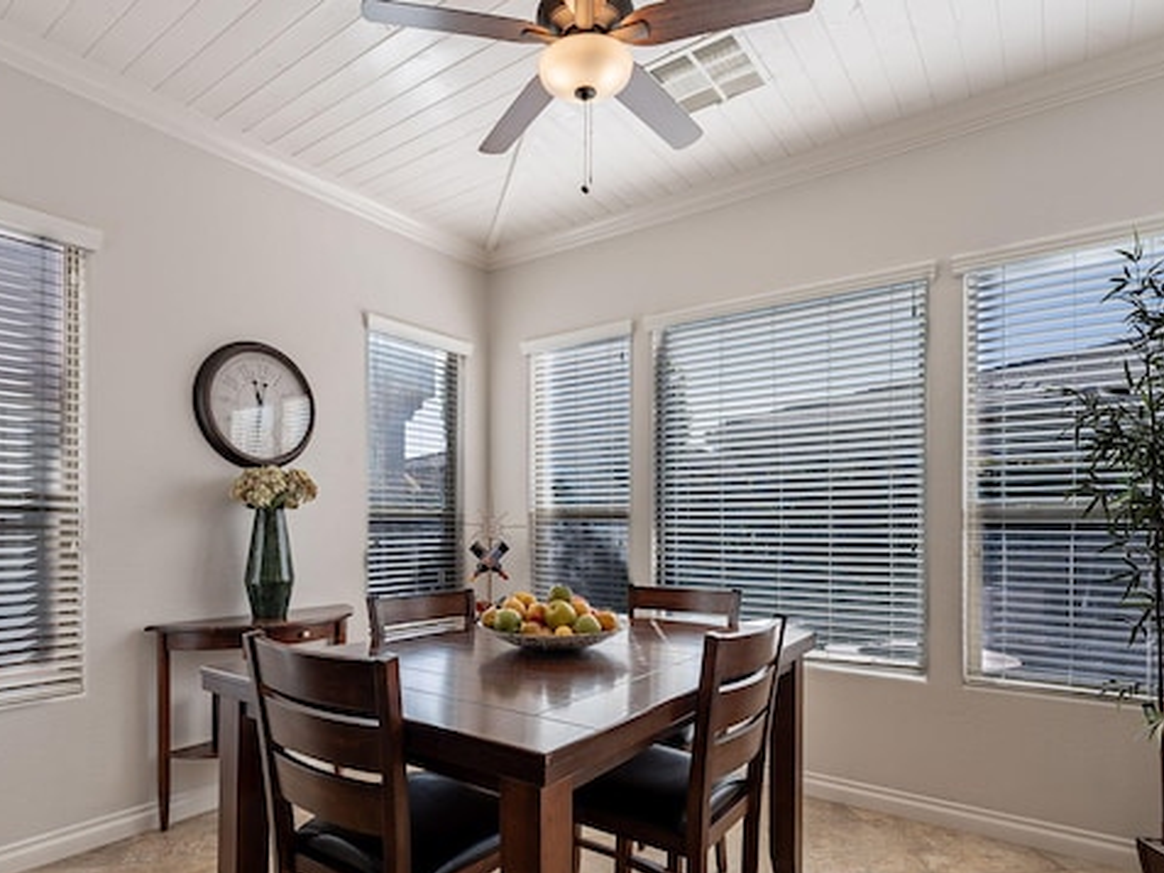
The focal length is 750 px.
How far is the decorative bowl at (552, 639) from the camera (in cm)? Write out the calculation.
Opposite edges: (493, 633), (614, 633)
Real span ≈ 32.7 cm
Span in pixels = 614 − 493 = 121 px
Distance from the camera = focal length × real span ÷ span in pixels = 750 × 32.7 ÷ 121 = 202.7 cm
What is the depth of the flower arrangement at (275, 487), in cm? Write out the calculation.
Opposite edges: (233, 487), (318, 488)
Real span ≈ 35.0 cm
Span in pixels = √((318 − 233)² + (488 − 487)²) = 85 px
Distance from the camera = focal length × real span ÷ span in pixels = 750 × 35.0 ÷ 85 = 308.8 cm
